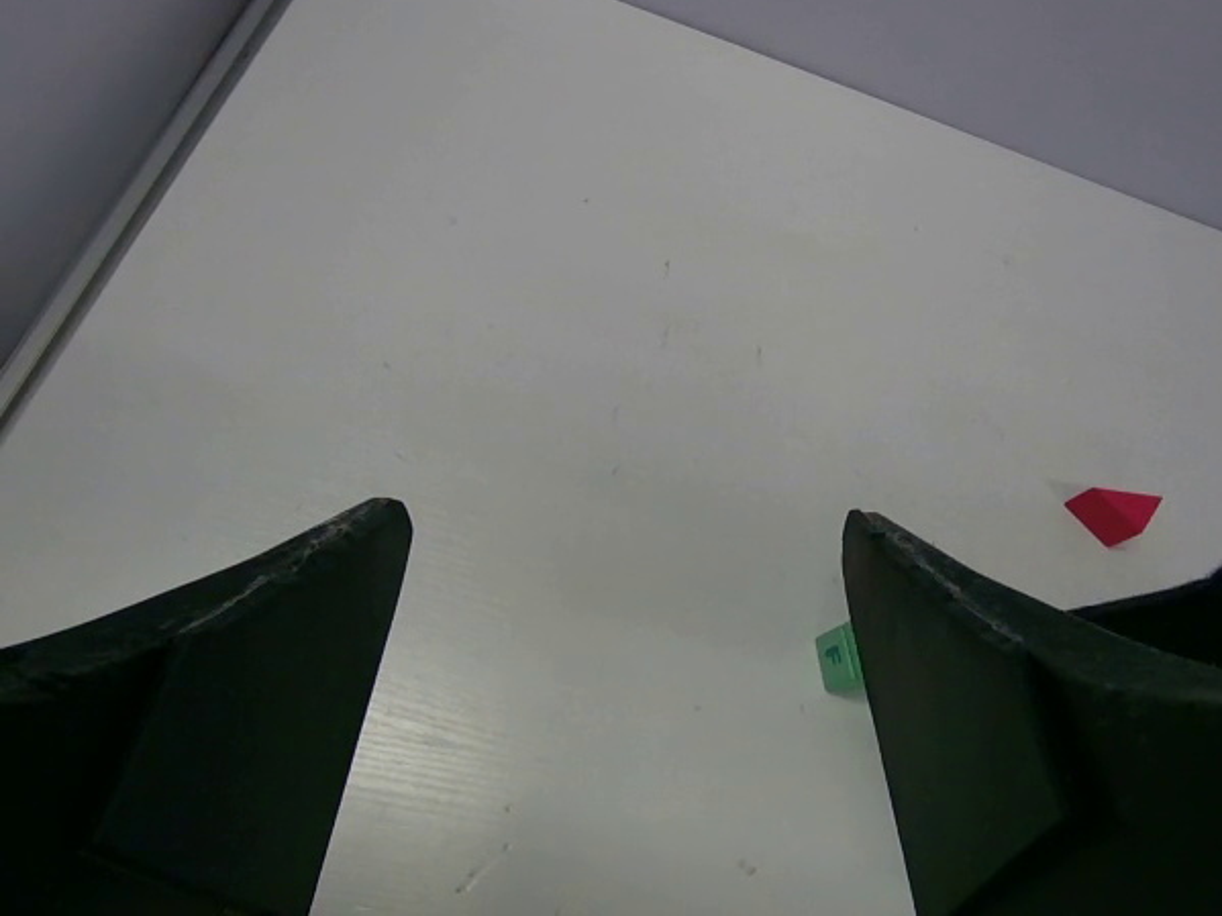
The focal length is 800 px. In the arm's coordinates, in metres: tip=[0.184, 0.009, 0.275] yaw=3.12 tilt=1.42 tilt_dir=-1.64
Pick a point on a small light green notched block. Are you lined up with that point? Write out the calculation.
Small light green notched block: pixel (837, 645)
Spot straight below the gripper: (469, 746)
Gap right in the image ~ 0.185 m
Gap up in the image ~ 0.057 m
Image right, in the arm's axes = (cos(yaw), sin(yaw)) = (cos(3.12), sin(3.12)) = (-1.000, 0.022)
Image up, in the arm's axes = (-sin(yaw), cos(yaw)) = (-0.022, -1.000)
Move = gap right * image right + gap up * image up = 0.185 * (-1.000, 0.022) + 0.057 * (-0.022, -1.000) = (-0.186, -0.053) m
Goal = tip + move = (0.184, 0.009) + (-0.186, -0.053) = (-0.002, -0.044) m
Length of the move = sqrt((-0.186)**2 + (-0.053)**2) = 0.193 m
Lined up (within 0.02 m)? 0.193 >= 0.02, so no
